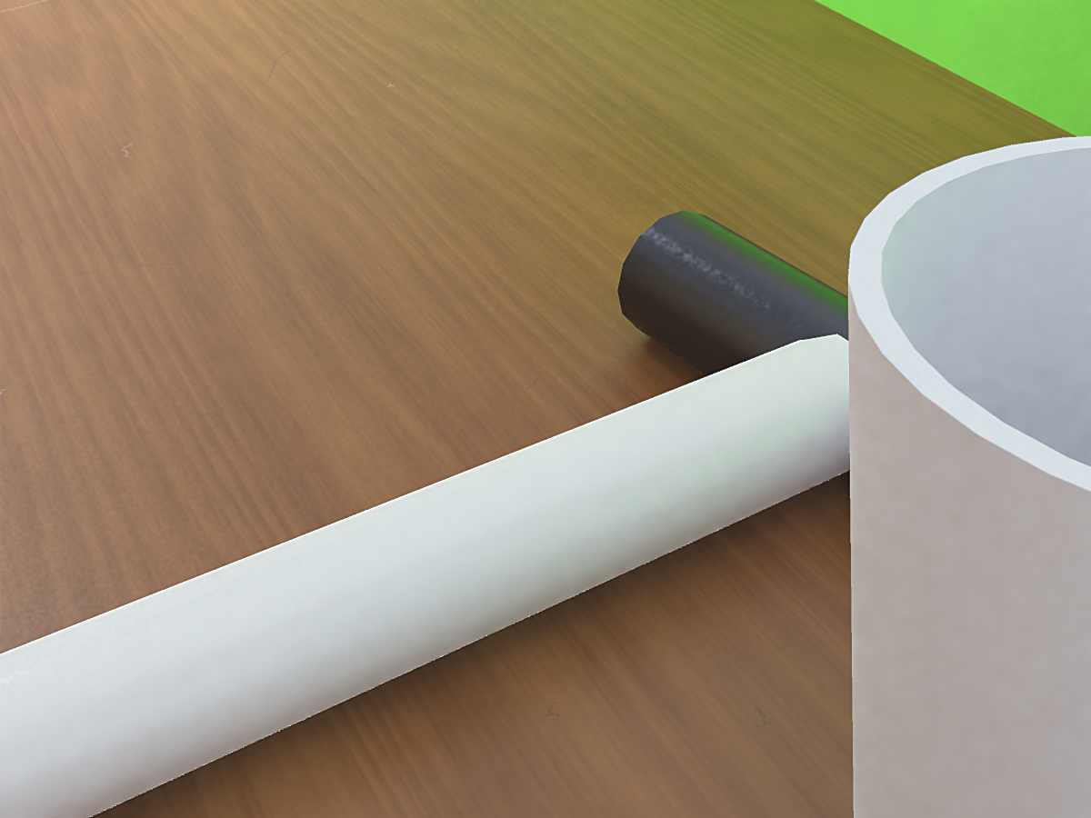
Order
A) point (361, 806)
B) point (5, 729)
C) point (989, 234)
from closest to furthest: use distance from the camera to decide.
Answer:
1. point (989, 234)
2. point (5, 729)
3. point (361, 806)

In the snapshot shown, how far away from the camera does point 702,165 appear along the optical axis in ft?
1.296

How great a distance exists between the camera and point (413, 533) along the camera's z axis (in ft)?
0.745

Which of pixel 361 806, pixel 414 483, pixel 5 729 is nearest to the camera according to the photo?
pixel 5 729

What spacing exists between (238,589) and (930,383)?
0.117 m

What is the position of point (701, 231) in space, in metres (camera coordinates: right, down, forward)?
(0.031, -0.035, 0.306)

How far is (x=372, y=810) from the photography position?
216 millimetres

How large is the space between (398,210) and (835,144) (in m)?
0.118

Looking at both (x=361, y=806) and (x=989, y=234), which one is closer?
(x=989, y=234)

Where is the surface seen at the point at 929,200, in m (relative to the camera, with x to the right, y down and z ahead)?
(0.040, -0.022, 0.161)

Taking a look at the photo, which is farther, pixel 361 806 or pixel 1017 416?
pixel 361 806

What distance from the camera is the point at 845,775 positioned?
0.222 m

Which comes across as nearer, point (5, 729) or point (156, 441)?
point (5, 729)

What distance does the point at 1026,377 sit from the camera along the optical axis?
18.2 centimetres

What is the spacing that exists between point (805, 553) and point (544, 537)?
5.3cm

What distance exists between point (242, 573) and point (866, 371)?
0.360 feet

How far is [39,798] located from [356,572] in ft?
0.169

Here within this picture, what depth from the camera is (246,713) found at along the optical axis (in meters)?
0.212

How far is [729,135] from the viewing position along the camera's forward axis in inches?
16.18

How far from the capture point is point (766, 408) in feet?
0.846

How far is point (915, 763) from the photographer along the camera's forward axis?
0.502 ft

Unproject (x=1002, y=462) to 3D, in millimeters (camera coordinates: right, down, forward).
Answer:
(36, 4, 123)

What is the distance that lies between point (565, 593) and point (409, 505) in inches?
1.14
